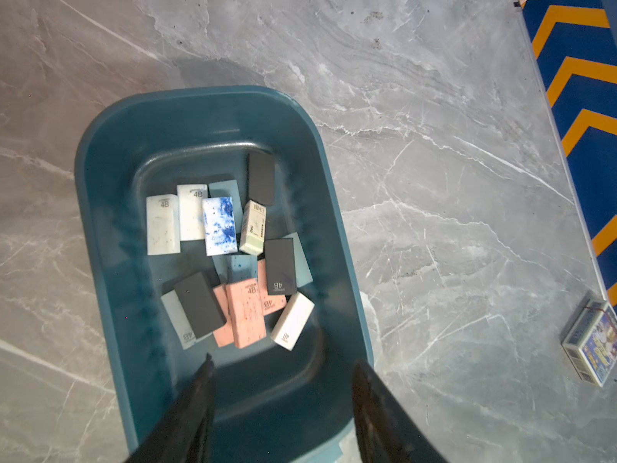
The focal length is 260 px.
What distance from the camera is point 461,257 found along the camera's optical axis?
0.330 m

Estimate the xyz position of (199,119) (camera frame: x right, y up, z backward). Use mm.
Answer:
(-85, 82, -193)

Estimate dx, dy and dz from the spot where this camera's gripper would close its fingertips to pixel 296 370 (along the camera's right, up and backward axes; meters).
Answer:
(-0.004, -0.069, -0.143)

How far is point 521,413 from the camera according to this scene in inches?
13.53

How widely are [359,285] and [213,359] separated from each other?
0.155 m

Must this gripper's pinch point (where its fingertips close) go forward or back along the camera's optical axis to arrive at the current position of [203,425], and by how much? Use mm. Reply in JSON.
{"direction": "back", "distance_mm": 17}

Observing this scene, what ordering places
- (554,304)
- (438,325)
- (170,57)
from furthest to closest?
1. (554,304)
2. (438,325)
3. (170,57)

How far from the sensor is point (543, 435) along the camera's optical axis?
353 mm

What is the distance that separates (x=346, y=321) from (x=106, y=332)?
164mm

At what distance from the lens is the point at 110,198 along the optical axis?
167 millimetres

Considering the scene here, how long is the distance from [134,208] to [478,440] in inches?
16.79

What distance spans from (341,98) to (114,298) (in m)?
0.272

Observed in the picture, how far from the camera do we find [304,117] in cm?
19.5

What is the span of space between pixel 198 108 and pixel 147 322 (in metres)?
0.155

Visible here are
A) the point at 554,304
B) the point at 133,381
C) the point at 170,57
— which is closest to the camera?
the point at 133,381

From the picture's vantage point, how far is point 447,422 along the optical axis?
30.3 cm

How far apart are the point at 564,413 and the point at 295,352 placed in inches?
15.10

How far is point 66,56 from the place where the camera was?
0.640 ft

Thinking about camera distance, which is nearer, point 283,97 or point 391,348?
point 283,97

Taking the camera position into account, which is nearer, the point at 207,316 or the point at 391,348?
the point at 207,316

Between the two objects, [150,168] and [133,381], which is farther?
[150,168]

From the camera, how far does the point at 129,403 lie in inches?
5.55

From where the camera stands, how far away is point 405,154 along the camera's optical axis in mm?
313

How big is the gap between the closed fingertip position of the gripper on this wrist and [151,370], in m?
0.142

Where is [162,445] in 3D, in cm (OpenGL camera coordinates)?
(-3.4, -4.7, -5.8)

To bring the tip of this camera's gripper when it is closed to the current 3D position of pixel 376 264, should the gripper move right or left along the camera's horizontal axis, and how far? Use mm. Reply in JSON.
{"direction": "right", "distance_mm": 79}

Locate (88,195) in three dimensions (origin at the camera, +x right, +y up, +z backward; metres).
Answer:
(-0.129, 0.020, -0.141)
